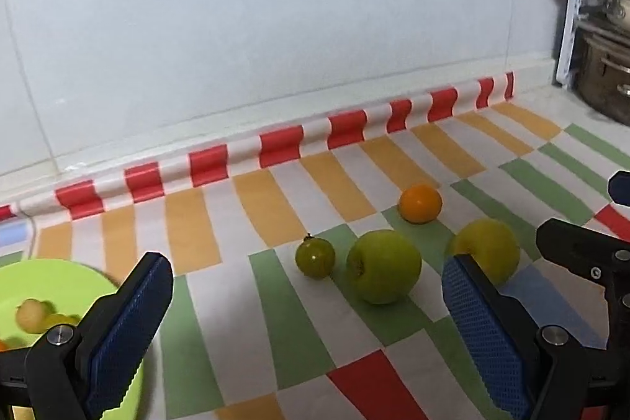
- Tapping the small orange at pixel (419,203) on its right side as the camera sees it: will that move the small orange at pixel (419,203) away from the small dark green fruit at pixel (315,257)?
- No.
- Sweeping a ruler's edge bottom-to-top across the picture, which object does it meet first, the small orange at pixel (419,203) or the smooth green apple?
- The smooth green apple.
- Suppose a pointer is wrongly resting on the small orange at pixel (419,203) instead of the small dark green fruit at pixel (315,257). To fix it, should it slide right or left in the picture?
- Left.
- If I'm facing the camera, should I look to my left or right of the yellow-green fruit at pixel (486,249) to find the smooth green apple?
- Right.
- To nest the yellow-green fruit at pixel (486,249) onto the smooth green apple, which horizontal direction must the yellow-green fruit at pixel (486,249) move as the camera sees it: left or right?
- Left.
